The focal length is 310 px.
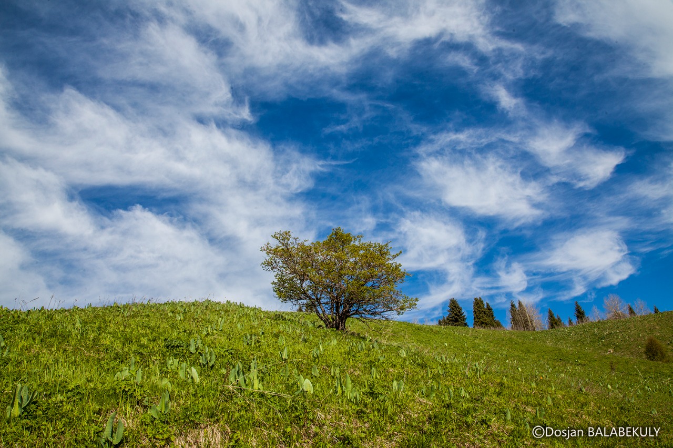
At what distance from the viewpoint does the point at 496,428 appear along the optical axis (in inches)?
234

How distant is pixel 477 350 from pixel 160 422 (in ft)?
101

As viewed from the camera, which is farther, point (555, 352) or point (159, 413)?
point (555, 352)

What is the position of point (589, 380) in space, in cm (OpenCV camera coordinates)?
(1630, 1013, 2011)

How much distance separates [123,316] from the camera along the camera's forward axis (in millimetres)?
11078

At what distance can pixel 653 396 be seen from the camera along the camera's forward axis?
17.2 meters

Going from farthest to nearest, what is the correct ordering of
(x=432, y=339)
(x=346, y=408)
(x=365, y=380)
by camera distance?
(x=432, y=339), (x=365, y=380), (x=346, y=408)

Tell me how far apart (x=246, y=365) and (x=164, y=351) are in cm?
208

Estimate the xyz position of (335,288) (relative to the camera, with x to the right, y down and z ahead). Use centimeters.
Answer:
(-4, 364, 1761)

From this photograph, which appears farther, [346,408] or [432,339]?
[432,339]

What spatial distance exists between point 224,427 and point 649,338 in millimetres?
42093

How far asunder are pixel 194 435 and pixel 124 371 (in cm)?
223

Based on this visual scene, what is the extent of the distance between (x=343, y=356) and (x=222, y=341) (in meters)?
3.42

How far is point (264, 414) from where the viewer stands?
16.7ft

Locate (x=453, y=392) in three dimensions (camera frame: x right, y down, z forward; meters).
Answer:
(2.73, 3.93, 7.27)

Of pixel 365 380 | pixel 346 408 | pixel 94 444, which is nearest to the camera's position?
pixel 94 444

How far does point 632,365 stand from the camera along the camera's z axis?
26.7m

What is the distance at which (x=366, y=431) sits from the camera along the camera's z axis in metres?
5.03

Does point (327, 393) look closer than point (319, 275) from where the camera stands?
Yes

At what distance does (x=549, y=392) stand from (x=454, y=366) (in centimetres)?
272

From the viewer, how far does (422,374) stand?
8477 millimetres

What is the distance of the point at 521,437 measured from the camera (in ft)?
19.1

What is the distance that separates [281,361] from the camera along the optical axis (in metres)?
7.71
